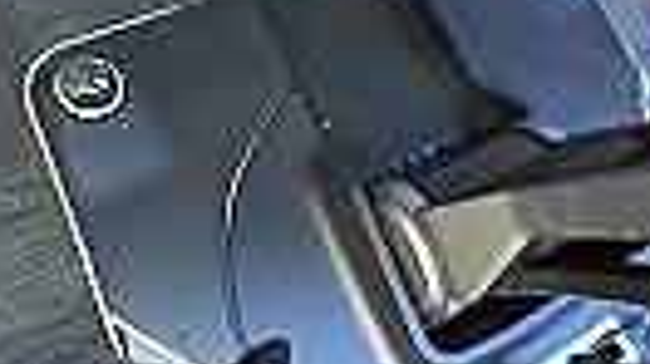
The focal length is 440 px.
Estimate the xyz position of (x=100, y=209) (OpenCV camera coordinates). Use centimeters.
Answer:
(-18.5, 2.2, 37.2)

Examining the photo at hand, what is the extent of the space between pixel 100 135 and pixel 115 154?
0.069 feet

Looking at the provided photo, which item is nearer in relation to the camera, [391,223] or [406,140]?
[391,223]

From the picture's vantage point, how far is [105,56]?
39.8 cm

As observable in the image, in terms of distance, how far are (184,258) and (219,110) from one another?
0.447ft

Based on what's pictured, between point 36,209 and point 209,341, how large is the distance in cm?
39.2

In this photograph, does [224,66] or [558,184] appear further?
[224,66]

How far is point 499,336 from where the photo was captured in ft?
1.306

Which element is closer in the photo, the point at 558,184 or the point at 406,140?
the point at 558,184

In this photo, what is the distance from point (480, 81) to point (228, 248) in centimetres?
32.0

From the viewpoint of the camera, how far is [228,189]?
39.5 cm

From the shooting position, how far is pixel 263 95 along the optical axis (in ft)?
1.393

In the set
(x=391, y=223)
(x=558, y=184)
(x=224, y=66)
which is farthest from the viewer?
(x=224, y=66)

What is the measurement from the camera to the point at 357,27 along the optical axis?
0.506m

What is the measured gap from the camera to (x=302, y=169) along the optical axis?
0.412 metres

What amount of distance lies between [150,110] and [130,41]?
2.71 inches

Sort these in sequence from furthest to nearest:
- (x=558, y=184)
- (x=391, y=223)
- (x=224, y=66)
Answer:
(x=224, y=66) → (x=391, y=223) → (x=558, y=184)

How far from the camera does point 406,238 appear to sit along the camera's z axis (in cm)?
34.5

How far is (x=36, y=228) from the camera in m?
0.607

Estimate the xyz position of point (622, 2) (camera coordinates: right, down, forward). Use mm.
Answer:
(666, -402, 946)

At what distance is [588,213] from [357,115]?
287mm

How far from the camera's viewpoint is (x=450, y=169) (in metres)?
0.360

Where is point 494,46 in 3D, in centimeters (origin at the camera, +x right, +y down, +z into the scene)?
(19.6, -15.6, 49.6)
